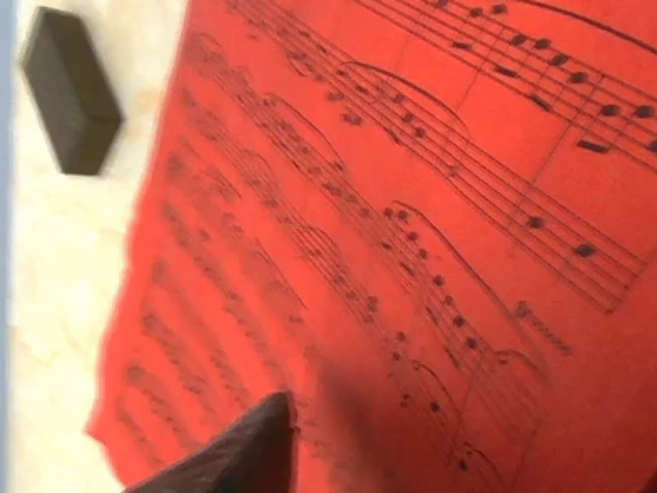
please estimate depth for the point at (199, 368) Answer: 8.8 in.
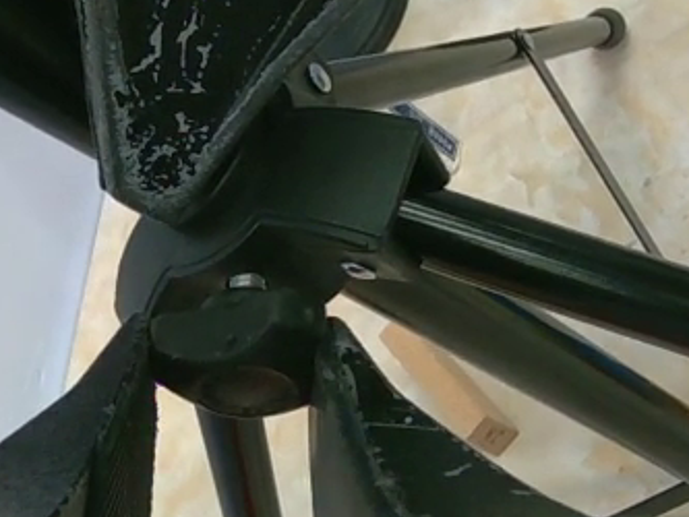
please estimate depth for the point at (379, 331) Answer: 18.4 in.
